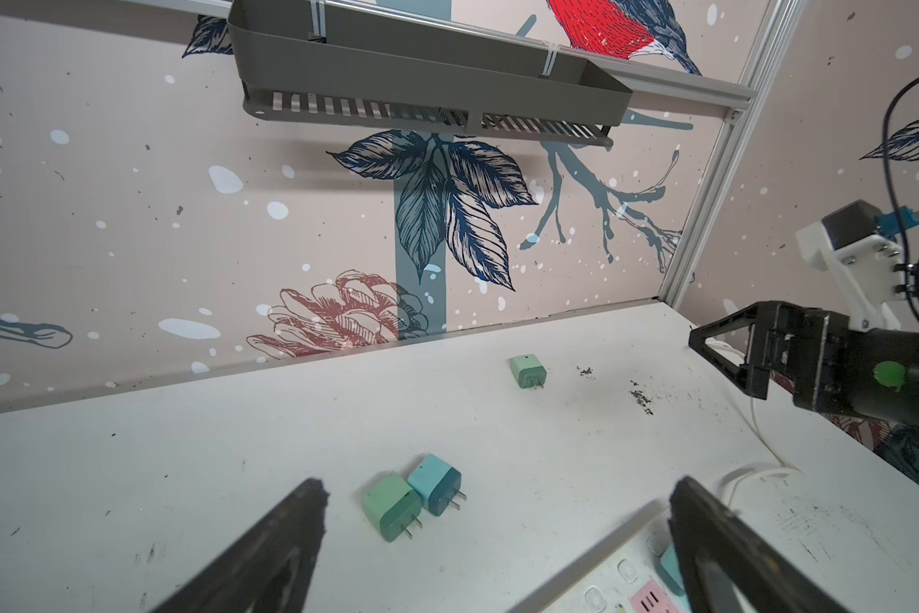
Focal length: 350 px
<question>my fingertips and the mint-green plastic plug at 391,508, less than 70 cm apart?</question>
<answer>yep</answer>
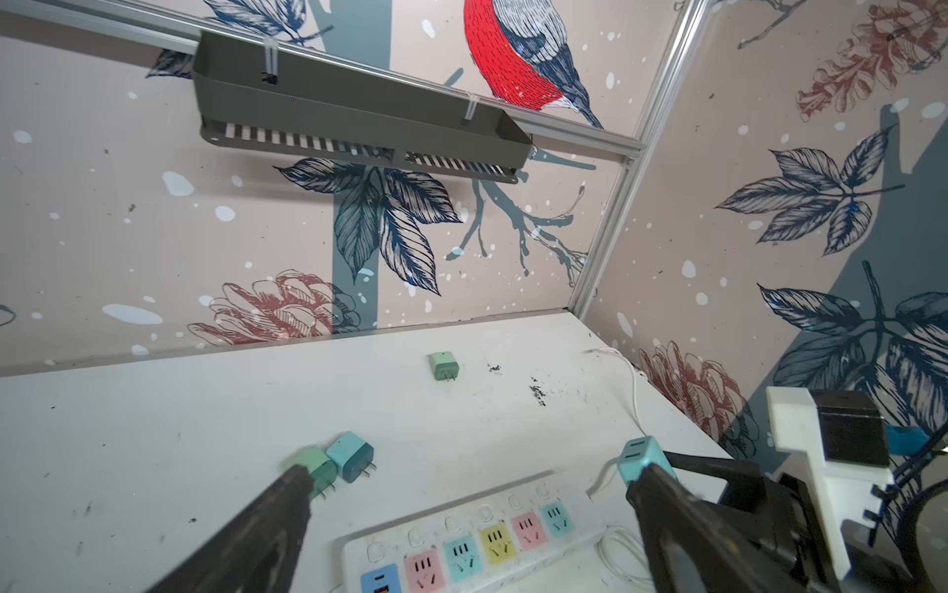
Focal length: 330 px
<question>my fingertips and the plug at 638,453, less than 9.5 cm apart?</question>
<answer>nope</answer>
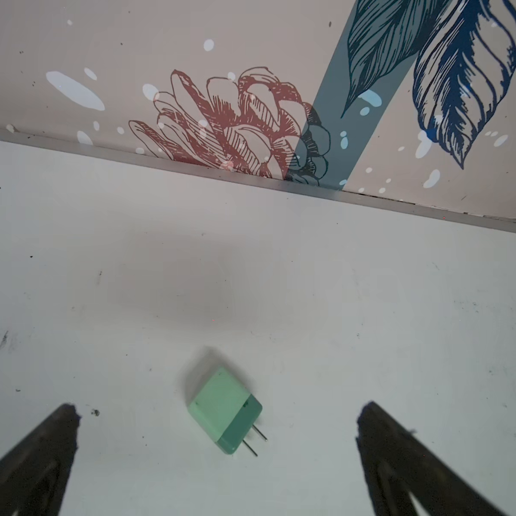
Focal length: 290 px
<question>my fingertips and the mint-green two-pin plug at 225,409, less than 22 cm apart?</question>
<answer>yep</answer>
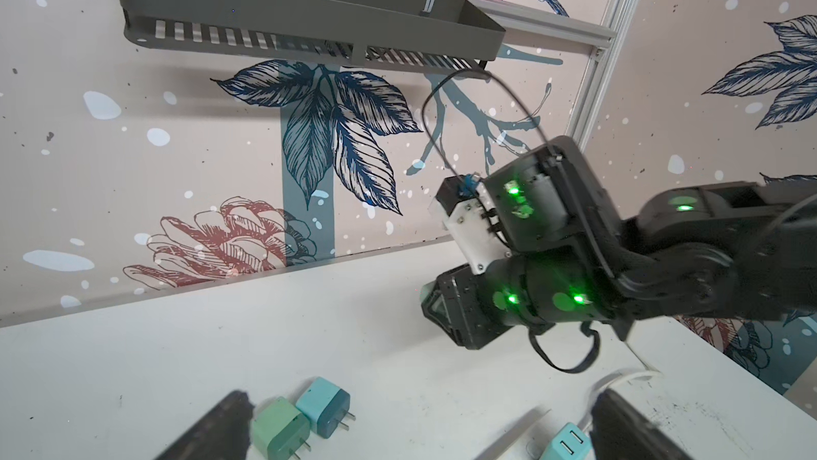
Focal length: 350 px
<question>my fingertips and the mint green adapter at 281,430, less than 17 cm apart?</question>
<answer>nope</answer>
